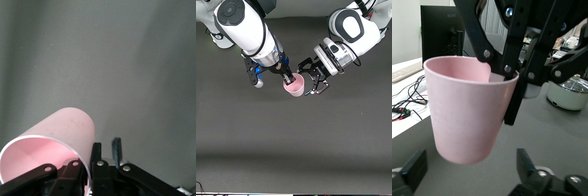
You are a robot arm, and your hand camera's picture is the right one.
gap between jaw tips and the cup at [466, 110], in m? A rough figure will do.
0.07 m.

